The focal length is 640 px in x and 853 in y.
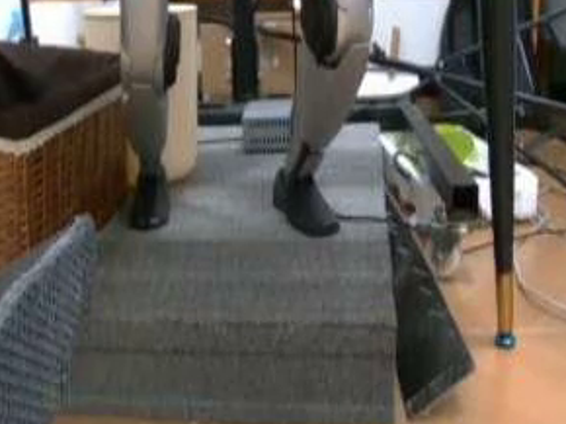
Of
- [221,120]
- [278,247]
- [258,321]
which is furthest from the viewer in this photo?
[221,120]

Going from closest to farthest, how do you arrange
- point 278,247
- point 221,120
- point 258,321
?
point 258,321 < point 278,247 < point 221,120

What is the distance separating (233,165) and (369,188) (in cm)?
34.2

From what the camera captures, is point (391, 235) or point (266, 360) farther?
point (391, 235)

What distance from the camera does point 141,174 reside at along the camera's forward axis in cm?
116.2

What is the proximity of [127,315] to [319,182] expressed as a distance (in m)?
0.536

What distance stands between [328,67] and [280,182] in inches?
10.92

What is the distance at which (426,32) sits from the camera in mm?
2109

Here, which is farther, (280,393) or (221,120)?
(221,120)

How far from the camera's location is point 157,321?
2.778 ft

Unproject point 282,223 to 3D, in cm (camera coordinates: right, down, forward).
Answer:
(0.0, 1.5, 112.2)

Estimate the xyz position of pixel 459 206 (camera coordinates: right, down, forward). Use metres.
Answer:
(0.320, -0.009, 1.128)

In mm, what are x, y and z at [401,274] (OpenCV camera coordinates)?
(200, 78, 1053)

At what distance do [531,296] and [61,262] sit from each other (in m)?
1.118

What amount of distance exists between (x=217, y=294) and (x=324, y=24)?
1.077 ft

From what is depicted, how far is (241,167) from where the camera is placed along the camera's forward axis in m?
1.428

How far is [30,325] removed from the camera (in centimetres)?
9.6

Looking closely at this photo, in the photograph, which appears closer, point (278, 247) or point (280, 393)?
point (280, 393)

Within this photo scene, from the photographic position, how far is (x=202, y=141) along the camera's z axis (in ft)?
5.301

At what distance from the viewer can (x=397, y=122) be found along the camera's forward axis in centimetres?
180.0

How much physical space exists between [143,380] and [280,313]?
0.200 metres

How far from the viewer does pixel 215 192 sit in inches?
50.27

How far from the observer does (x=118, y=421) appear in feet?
2.858
